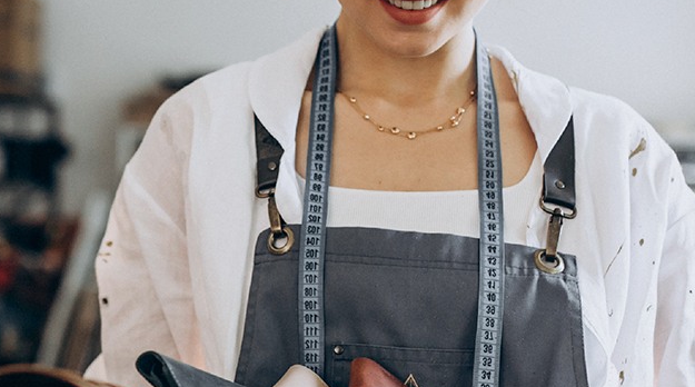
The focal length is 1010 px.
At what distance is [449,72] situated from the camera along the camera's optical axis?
1.08 m

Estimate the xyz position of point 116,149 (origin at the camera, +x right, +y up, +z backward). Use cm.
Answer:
(-151, 29, -649)

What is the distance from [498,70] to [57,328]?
438cm

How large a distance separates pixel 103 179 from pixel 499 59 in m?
5.72

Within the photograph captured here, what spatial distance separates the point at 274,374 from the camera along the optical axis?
95 cm

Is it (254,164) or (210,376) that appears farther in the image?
(254,164)

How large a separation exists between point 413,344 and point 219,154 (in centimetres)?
26

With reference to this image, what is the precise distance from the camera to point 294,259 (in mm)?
964

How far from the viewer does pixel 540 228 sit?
997 millimetres

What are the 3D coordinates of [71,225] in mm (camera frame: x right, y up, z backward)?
(-1617, -187, -5792)

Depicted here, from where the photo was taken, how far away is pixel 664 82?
6659 mm

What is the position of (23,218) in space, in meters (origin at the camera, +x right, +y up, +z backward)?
(-1.94, -0.15, -5.88)

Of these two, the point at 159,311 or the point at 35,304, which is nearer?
the point at 159,311

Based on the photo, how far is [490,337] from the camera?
0.95m

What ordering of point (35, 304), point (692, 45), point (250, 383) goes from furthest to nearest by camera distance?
point (692, 45) → point (35, 304) → point (250, 383)

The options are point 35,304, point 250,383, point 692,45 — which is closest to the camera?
point 250,383

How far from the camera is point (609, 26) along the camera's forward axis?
6.64 meters

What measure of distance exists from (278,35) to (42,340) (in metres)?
2.46

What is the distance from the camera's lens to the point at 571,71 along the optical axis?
6.68 m

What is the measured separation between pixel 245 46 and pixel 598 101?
5.66 m

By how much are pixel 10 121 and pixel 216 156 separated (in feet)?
19.0

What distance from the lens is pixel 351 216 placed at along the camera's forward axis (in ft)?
3.25

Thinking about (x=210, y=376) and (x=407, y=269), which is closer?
(x=210, y=376)
